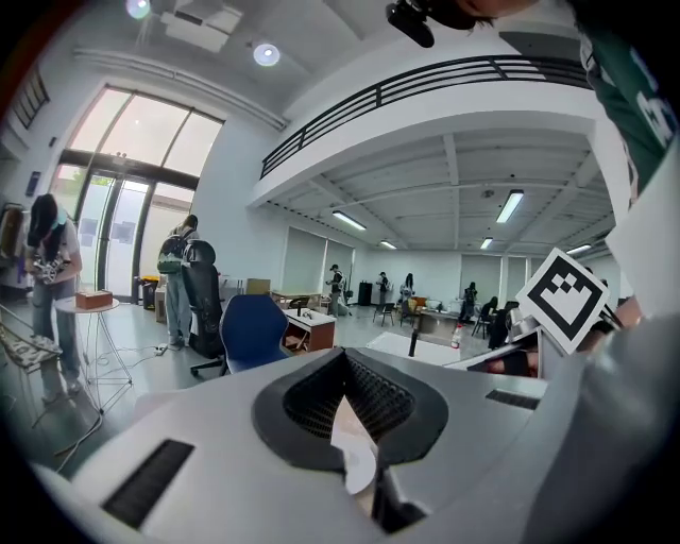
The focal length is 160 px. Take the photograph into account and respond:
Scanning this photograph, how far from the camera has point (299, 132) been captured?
235.3 cm

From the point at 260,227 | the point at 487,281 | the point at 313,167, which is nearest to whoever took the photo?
the point at 313,167

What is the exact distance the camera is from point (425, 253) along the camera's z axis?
5018mm

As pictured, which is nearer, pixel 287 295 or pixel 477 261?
pixel 287 295

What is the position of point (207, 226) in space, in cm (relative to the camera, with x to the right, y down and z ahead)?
(-264.8, -87.0, 254.9)

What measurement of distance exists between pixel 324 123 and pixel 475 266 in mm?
5753

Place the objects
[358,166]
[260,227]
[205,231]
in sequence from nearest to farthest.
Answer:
[358,166] < [205,231] < [260,227]

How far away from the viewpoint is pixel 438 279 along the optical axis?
4778 millimetres

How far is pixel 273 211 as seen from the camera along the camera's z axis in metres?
3.651

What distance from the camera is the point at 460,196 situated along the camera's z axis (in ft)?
7.380

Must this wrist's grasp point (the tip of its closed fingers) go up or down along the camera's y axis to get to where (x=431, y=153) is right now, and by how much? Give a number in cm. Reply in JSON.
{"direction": "up", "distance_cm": 148.0}

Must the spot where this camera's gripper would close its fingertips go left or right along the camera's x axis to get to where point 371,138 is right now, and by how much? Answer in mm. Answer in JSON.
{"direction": "right", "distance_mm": 271}

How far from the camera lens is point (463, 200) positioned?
7.676 ft

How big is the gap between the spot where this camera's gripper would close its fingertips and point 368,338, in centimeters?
341.8

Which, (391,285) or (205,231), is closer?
(205,231)

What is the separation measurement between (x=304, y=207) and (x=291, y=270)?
5.567 ft

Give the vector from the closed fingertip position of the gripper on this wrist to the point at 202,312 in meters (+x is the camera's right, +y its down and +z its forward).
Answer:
(-1.020, 0.252, 0.812)

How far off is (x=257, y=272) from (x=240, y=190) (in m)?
1.890

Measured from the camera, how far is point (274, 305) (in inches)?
41.25

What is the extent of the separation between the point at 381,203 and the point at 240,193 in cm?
305.5

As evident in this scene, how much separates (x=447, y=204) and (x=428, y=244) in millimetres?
2645

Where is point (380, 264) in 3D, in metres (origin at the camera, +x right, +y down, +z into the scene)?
(1.369, -0.244, 5.559)

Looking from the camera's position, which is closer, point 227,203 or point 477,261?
point 227,203

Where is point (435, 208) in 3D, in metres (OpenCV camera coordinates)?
(1.872, -1.257, 2.847)

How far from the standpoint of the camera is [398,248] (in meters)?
5.341

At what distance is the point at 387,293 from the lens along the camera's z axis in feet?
17.408

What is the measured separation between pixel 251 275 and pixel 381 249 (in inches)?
166.96
